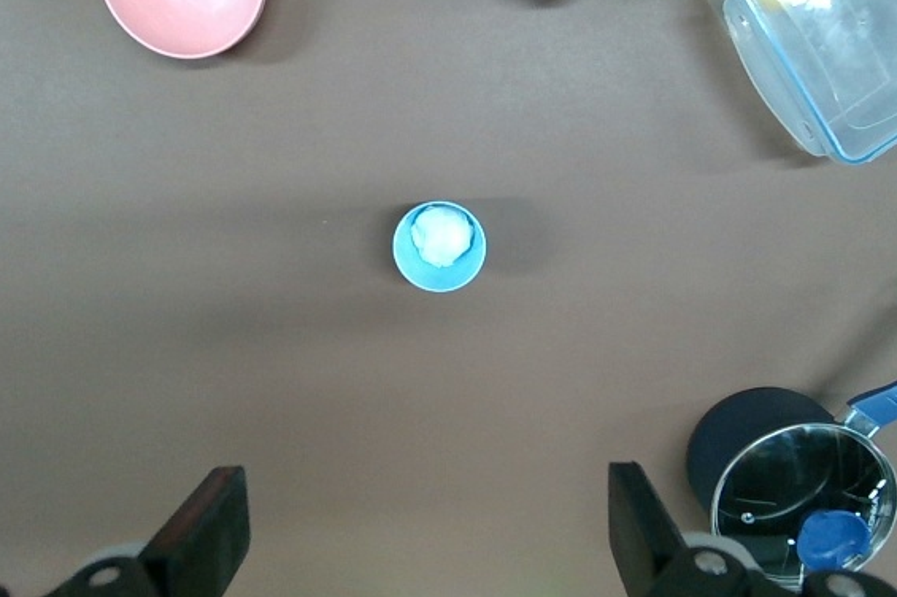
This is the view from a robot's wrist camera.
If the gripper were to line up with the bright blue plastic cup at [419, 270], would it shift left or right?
left
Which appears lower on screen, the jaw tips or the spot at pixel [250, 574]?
the spot at pixel [250, 574]
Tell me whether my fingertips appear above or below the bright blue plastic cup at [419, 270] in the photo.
below
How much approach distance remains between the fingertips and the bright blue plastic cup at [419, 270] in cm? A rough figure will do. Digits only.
40
